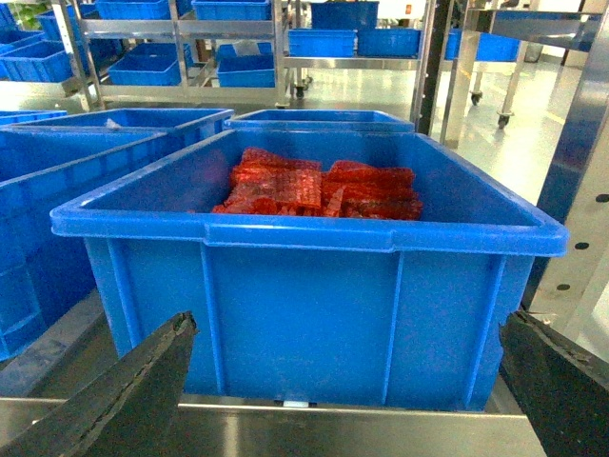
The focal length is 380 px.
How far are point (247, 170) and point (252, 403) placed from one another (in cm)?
40.2

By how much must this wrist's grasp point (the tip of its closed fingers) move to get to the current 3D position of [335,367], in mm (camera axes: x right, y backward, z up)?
(10, -198, -80)

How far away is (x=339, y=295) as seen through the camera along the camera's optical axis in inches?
10.52

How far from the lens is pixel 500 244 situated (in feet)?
0.78

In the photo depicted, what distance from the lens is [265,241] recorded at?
23.9 cm

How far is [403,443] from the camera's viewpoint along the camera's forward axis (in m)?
0.29

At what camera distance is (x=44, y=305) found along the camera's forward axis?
15.09 inches

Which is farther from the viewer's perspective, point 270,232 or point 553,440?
point 270,232

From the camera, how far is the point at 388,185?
1.976 feet

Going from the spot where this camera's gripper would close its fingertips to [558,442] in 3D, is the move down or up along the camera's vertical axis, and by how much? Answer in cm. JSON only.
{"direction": "down", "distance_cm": 2.1}

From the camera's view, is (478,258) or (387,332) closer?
(478,258)

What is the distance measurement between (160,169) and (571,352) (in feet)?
1.26

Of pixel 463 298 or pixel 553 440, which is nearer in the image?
pixel 553 440

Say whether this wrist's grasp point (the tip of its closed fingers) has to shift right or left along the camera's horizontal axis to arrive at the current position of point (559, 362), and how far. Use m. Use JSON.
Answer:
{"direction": "right", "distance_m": 0.044}

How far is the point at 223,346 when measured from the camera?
0.971ft

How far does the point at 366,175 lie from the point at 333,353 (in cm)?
36.5

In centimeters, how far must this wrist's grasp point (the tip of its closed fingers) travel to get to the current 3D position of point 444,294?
18.2

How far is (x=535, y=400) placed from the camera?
0.289 feet

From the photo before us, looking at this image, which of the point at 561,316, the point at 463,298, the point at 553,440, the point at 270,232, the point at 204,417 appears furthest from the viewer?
the point at 561,316

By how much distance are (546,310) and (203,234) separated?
360 millimetres

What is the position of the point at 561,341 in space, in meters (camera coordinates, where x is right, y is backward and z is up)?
(0.058, -0.088, -0.024)

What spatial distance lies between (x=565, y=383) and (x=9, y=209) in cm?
41.7

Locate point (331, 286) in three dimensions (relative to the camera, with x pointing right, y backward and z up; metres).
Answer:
(0.014, -0.264, -0.034)

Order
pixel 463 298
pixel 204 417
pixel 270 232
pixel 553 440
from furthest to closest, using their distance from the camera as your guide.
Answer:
pixel 204 417 → pixel 463 298 → pixel 270 232 → pixel 553 440

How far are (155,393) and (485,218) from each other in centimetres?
32.3

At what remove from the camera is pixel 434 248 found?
239mm

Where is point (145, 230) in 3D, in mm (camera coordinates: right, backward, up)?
(-108, -246, 4)
